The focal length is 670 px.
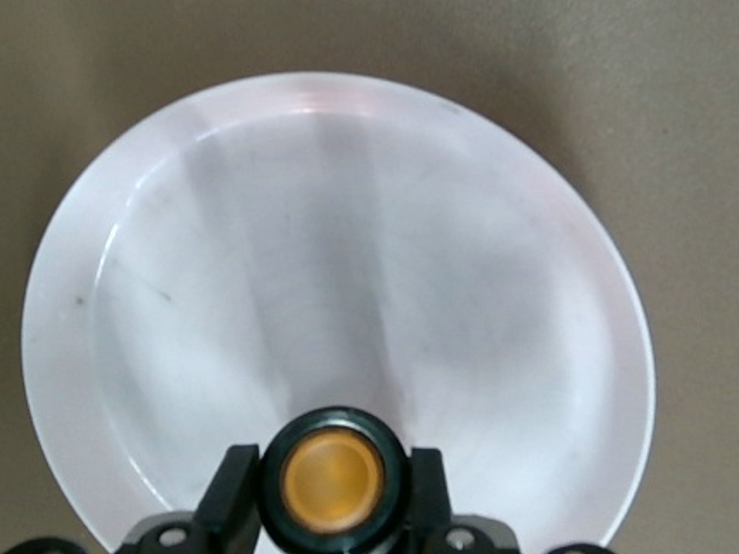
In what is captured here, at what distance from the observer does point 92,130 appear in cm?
19.8

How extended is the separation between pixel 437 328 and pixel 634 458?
0.066 metres

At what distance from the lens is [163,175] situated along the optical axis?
0.617ft

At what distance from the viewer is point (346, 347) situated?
201 millimetres

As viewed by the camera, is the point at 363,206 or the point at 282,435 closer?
the point at 282,435

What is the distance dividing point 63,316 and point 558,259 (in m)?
0.147

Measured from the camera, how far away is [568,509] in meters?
0.202

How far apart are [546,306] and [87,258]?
0.135m

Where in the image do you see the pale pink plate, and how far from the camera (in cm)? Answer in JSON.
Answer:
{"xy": [346, 245], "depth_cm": 19.2}

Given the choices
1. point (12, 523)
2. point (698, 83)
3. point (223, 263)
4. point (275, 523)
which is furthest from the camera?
point (12, 523)

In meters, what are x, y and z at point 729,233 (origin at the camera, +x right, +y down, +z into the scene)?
(0.099, -0.012, 0.181)

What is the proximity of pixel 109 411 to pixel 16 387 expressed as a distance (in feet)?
0.129

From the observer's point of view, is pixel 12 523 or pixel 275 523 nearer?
pixel 275 523

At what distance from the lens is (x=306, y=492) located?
0.144 metres

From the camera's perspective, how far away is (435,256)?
0.189 meters

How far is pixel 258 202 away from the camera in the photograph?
190 mm

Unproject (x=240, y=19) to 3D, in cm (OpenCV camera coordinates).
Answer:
(-3.6, -7.1, 18.2)

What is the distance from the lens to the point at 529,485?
0.674 feet

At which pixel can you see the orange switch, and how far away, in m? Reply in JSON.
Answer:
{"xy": [330, 478], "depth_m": 0.145}
